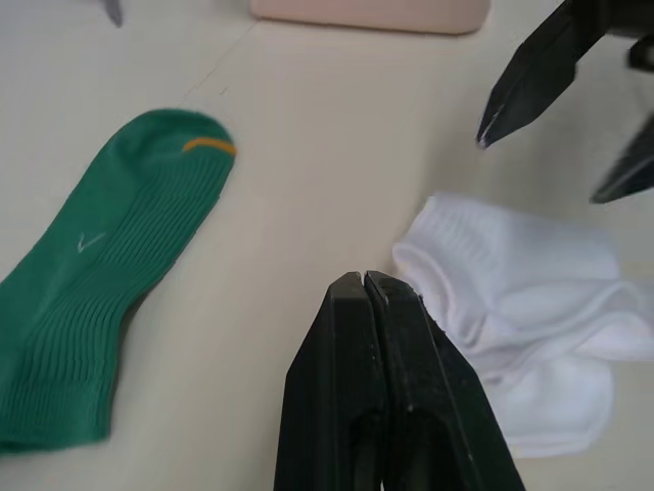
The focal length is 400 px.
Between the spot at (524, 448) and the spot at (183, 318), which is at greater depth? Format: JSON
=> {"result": "spot at (183, 318)"}
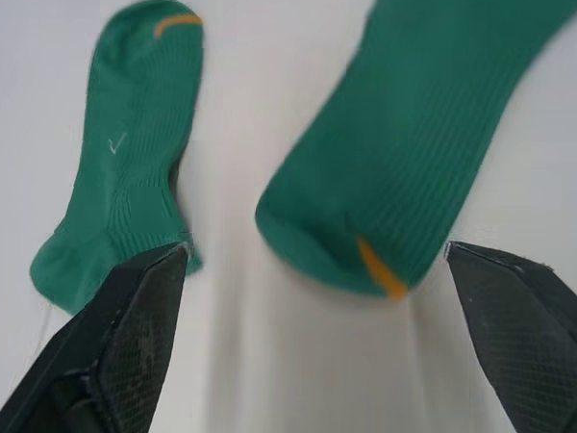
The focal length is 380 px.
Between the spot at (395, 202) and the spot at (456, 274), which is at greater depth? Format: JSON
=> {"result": "spot at (395, 202)"}
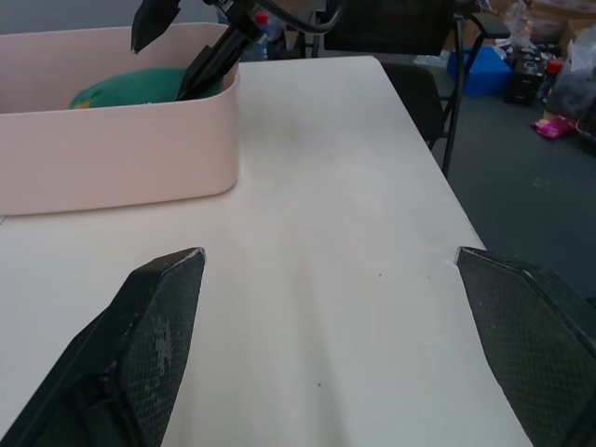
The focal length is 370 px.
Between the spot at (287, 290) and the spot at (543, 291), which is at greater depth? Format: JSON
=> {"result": "spot at (287, 290)"}
